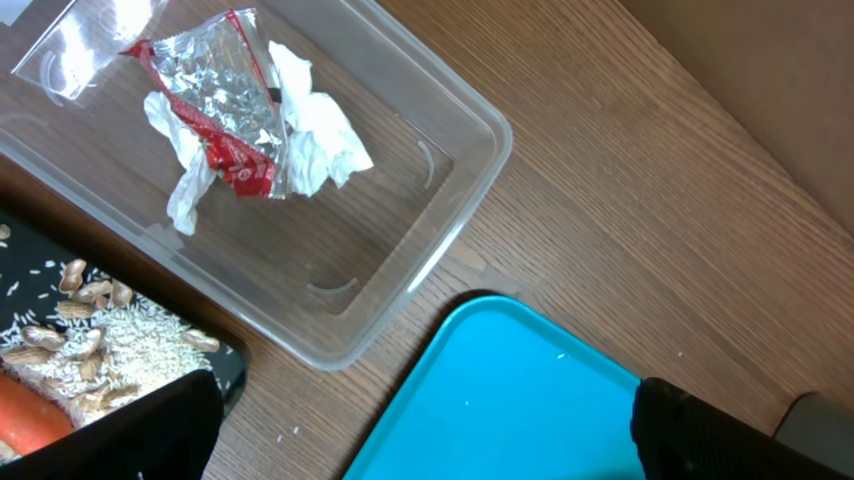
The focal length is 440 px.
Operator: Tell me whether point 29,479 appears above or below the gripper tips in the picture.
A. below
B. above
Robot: A
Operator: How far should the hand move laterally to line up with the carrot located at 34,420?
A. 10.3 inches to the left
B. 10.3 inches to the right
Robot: A
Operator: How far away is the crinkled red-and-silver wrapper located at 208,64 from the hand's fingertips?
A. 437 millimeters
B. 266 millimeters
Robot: B
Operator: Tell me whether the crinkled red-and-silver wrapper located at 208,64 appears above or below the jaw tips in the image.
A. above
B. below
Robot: A
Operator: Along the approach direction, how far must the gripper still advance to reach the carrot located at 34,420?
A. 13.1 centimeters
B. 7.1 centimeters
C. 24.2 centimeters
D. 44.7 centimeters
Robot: A
